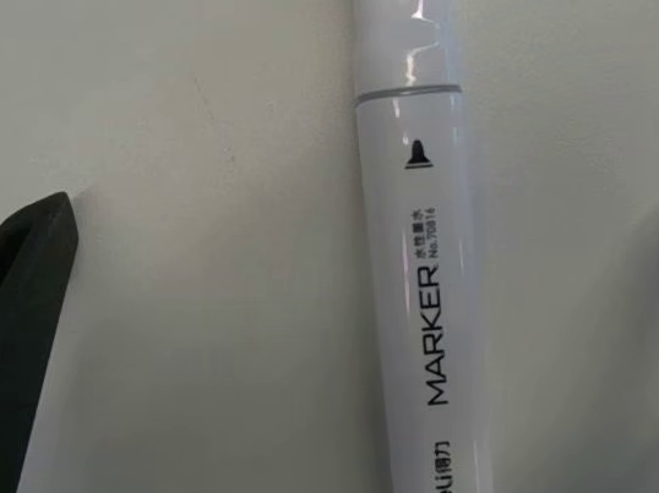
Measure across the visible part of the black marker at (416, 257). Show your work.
Physical span ≈ 1.6 cm
Edge pixels: (370, 262), (480, 252)
Apparent span = √((480 - 370)² + (262 - 252)²) = 110 px
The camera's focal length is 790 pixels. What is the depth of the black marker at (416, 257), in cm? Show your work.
Depth = focal length × physical span / apparent span = 790 × 1.6 / 110 = 11.5 cm
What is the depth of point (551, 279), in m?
0.129
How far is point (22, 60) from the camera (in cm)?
12.9
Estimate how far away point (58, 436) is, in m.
0.131
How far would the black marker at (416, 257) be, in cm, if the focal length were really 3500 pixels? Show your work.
Depth = focal length × physical span / apparent span = 3500 × 1.6 / 110 = 50.9 cm
